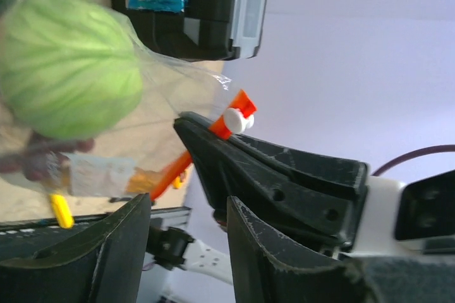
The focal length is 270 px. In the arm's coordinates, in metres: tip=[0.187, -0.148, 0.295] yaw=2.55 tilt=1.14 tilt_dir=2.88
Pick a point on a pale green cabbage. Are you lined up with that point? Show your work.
Pale green cabbage: pixel (67, 60)
Spot straight below the gripper: (64, 156)
Gap right in the picture ≈ 0.007 m
Gap up in the picture ≈ 0.064 m
Picture right, in the arm's axes = (cos(yaw), sin(yaw)) = (cos(2.55), sin(2.55)) = (-0.830, 0.558)
Picture up, in the arm's axes = (-sin(yaw), cos(yaw)) = (-0.558, -0.830)
Move = gap right × picture right + gap up × picture up = 0.007 × (-0.830, 0.558) + 0.064 × (-0.558, -0.830) = (-0.042, -0.049) m
Target = tip + move = (0.187, -0.148) + (-0.042, -0.049) = (0.145, -0.197) m
Distance to move = √((-0.042)² + (-0.049)²) = 0.065 m
Lined up (within 0.02 m)? 0.065 ≥ 0.02, so no
